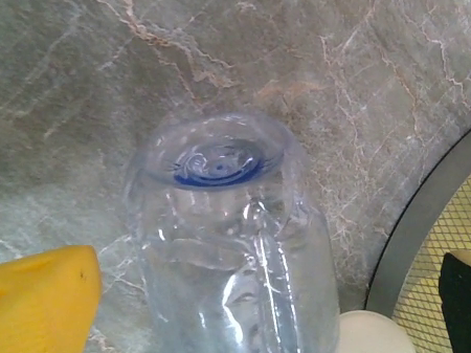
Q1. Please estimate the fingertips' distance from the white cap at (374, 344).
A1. 105 millimeters

